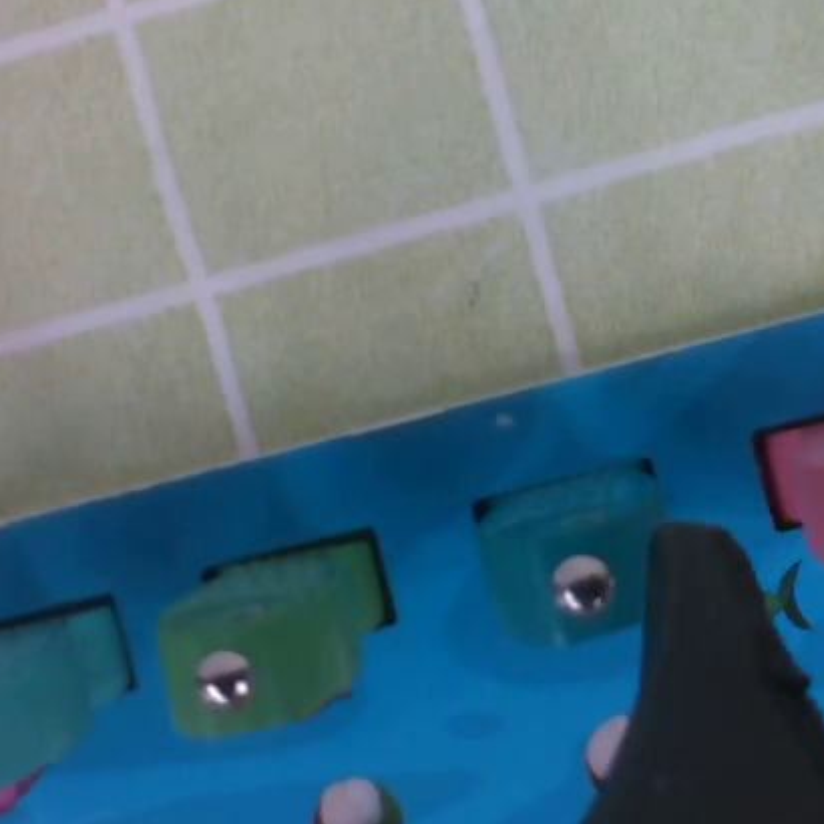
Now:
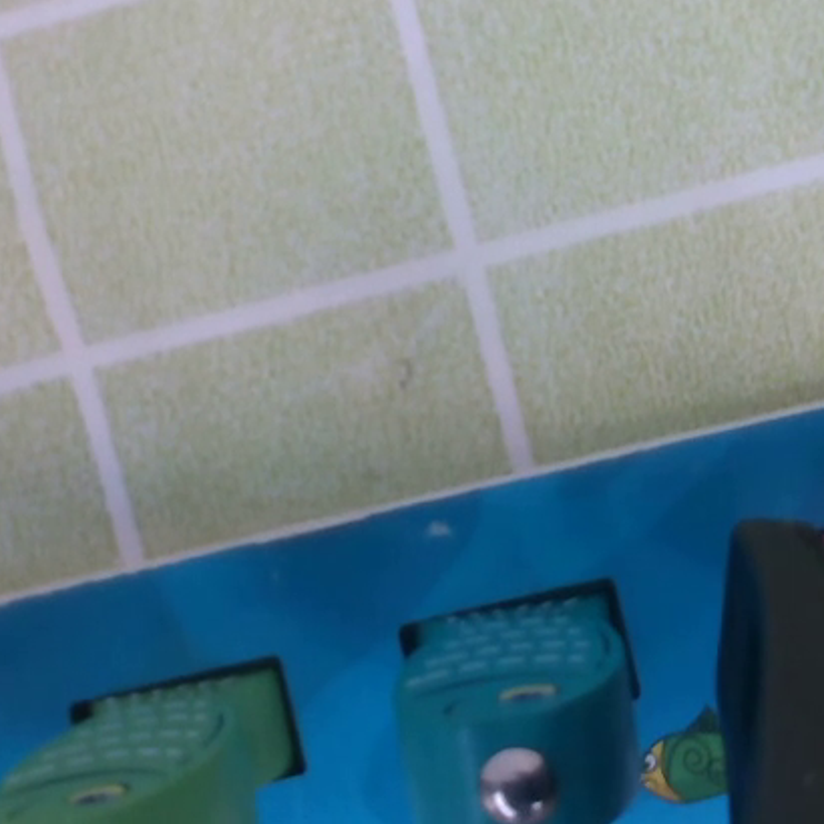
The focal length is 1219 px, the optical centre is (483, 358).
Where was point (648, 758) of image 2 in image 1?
hidden
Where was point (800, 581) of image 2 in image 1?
on the gripper
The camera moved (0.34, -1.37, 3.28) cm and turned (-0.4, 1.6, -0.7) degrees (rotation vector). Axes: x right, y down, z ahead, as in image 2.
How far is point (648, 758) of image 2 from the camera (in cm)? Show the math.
Match in image 1: hidden, so can't triangulate
Estimated depth ~ 13.8 cm
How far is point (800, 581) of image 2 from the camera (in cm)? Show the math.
Match in image 1: it moves with the camera, so can't triangulate
Estimated depth ~ 9.9 cm
